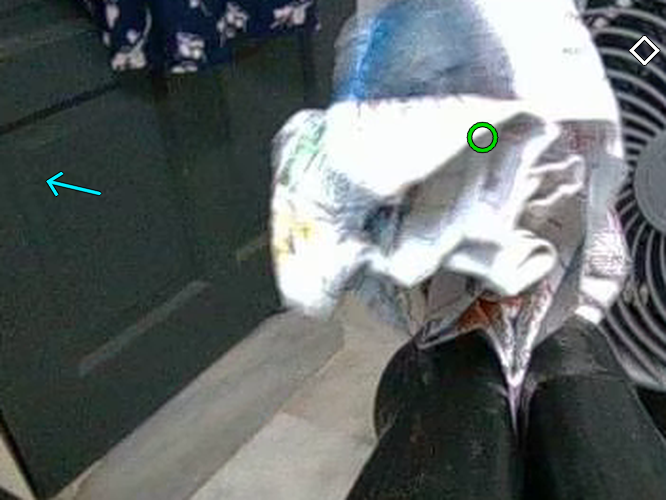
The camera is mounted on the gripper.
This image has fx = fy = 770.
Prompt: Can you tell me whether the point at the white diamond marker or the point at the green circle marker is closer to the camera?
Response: the point at the green circle marker

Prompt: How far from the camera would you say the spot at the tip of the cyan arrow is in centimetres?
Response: 95.2 centimeters

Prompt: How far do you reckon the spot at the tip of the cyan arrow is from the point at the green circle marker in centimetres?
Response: 94.2 centimeters

